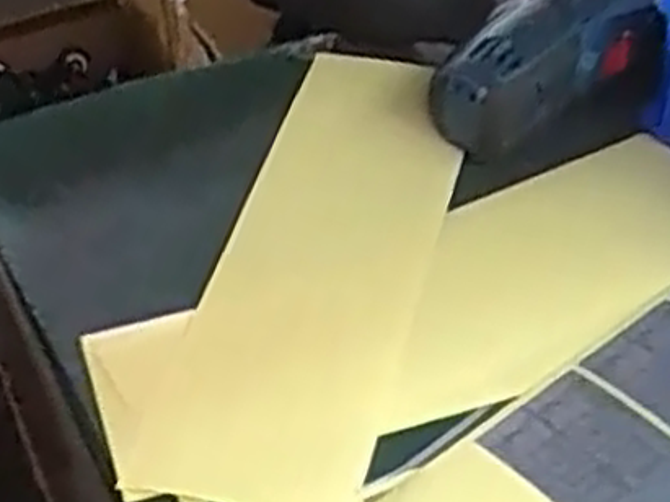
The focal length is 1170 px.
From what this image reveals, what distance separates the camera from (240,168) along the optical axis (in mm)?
540

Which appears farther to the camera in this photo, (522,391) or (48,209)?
(48,209)

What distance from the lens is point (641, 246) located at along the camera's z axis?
1.622 feet

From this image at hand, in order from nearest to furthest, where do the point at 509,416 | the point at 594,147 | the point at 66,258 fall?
1. the point at 509,416
2. the point at 66,258
3. the point at 594,147

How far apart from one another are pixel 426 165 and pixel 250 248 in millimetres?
95

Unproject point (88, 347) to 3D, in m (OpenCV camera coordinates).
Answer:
(-0.098, 0.038, 0.458)

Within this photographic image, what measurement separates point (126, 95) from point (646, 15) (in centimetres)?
24.9

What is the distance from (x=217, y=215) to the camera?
1.688 feet

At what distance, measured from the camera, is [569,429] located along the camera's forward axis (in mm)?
426

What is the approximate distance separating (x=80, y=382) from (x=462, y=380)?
0.483ft

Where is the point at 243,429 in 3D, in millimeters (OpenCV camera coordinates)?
(-37, 73, 470)

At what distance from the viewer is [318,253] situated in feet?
1.649

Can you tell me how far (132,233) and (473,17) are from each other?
19.8 cm

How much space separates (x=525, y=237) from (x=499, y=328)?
0.063m

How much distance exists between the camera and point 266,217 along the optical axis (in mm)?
509

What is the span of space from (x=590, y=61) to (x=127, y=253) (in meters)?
0.223

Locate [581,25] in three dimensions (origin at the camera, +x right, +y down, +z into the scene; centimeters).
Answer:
(10.9, -9.9, 53.2)

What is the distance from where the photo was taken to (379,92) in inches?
22.66

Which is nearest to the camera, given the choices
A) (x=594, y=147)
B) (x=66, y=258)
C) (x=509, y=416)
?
(x=509, y=416)

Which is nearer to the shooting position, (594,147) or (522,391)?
(522,391)

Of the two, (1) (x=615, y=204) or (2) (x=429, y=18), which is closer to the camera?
(1) (x=615, y=204)

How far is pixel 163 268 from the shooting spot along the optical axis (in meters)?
0.492

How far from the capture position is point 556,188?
1.754ft
